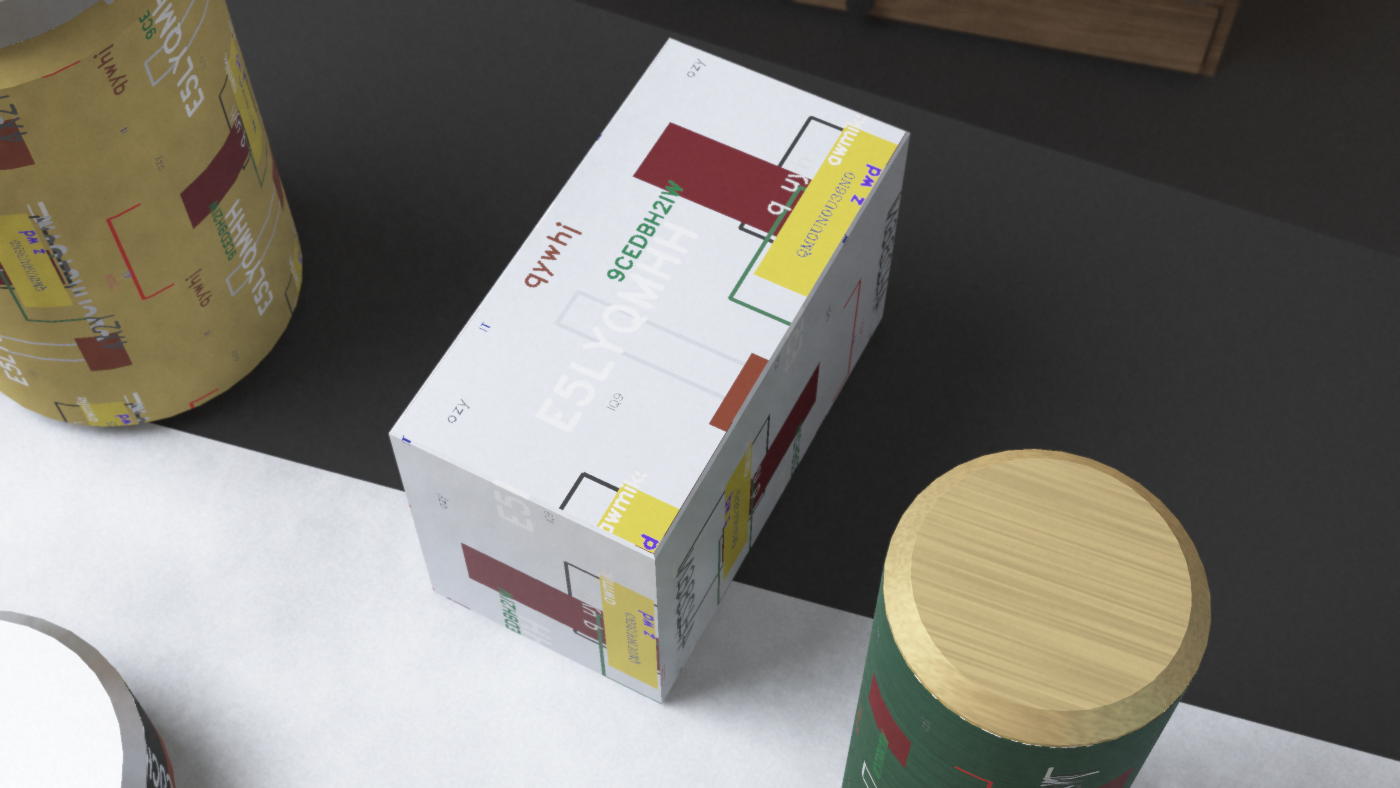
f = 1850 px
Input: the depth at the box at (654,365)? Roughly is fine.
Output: About 39 cm.
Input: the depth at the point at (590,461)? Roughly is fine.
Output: About 37 cm.
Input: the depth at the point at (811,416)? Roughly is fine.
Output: About 45 cm.
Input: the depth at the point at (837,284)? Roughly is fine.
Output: About 42 cm.
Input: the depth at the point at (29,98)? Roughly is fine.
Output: About 36 cm.
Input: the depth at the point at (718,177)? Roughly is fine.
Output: About 41 cm.
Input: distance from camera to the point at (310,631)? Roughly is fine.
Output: Looks like 44 cm.
